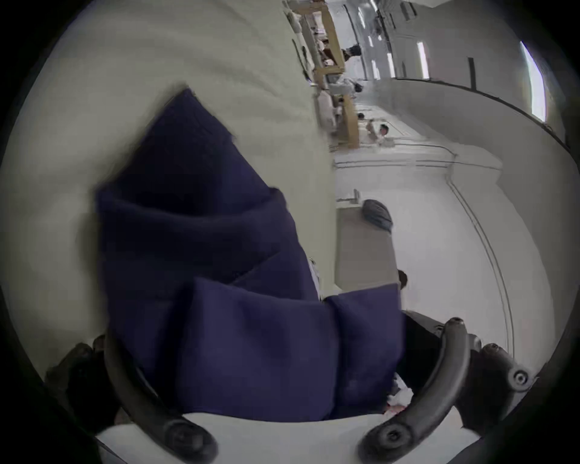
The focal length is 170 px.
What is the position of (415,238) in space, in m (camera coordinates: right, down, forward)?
(2.109, 0.100, 2.408)

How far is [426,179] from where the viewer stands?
10.760 ft

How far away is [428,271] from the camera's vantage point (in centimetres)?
198.4

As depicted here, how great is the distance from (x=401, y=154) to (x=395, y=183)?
0.741 metres

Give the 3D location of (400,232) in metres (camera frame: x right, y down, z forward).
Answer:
(1.893, -0.007, 2.567)

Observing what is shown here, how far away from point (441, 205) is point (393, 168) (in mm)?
1402

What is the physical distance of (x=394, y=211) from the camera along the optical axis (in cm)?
292.0

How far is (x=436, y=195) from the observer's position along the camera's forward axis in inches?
116.77

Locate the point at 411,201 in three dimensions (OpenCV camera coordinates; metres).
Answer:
(2.549, -0.664, 3.006)

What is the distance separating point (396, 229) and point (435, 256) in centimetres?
83.3

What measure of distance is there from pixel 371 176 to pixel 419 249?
6.871ft

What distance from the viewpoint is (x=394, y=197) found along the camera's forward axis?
10.481 feet

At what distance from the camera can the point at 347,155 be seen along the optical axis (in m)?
3.512

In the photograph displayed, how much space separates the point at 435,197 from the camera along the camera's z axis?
2931 millimetres

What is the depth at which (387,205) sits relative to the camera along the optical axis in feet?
10.083

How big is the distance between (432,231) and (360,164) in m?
2.134

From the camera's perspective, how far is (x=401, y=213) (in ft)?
9.309
